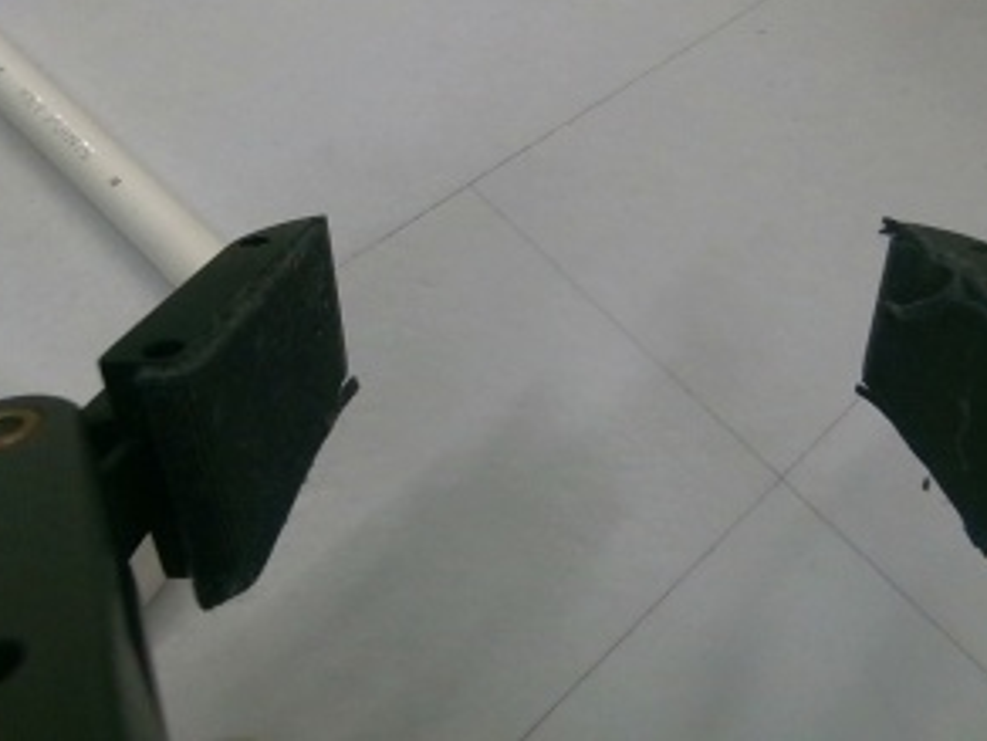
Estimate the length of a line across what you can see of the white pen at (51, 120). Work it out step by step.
True size ≈ 1.2 cm
Edge pixels: (31, 141), (69, 102)
Size in pixels = √((69 − 31)² + (141 − 102)²) = 54 px
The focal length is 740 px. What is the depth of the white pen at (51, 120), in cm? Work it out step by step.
Depth = focal length × true size ÷ size in pixels = 740 × 1.2 ÷ 54 = 16.4 cm
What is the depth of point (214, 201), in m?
0.163
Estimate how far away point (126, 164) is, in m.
0.153
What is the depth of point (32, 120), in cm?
16.1
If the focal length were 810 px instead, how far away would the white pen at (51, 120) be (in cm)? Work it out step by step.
Depth = focal length × true size ÷ size in pixels = 810 × 1.2 ÷ 54 = 18.0 cm
